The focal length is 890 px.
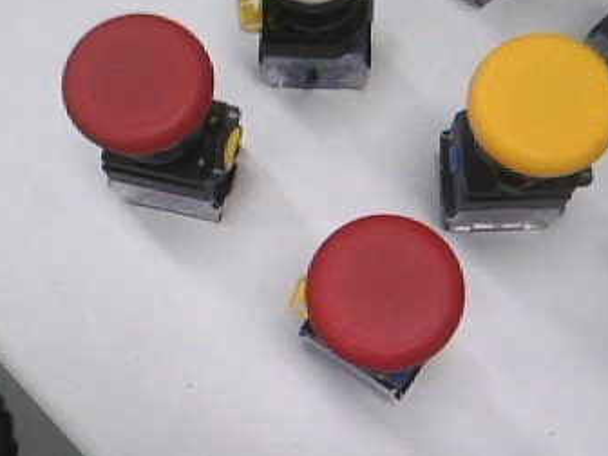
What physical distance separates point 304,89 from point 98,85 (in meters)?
0.095

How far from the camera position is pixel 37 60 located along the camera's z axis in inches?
12.19

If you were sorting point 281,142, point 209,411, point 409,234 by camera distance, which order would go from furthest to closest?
point 281,142 → point 209,411 → point 409,234

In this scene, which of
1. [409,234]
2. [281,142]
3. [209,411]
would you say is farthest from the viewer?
[281,142]

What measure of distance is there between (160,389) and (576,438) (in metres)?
0.129

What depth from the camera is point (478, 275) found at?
0.284m

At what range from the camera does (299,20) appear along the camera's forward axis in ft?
0.864

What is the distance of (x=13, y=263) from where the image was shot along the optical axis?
0.289 meters

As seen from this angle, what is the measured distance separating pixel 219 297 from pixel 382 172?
0.068 m

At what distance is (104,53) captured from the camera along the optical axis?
228 millimetres

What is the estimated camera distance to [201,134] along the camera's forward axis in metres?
0.257

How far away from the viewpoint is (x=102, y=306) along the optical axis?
0.284 metres

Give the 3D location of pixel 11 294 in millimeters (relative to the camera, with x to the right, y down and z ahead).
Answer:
(-93, 21, 286)

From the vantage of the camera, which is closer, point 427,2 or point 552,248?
point 552,248

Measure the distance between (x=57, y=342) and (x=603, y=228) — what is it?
0.586 ft

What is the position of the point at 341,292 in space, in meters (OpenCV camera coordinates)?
(0.009, 0.015, 0.209)

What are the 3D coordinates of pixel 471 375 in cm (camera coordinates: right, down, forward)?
(5.2, 4.6, 27.5)

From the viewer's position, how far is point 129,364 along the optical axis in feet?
0.912

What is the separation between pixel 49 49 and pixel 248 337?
0.402 ft

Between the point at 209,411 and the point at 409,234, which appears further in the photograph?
the point at 209,411

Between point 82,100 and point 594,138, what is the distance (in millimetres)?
127

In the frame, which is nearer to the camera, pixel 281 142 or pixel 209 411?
pixel 209 411

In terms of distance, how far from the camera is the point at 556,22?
0.308 meters
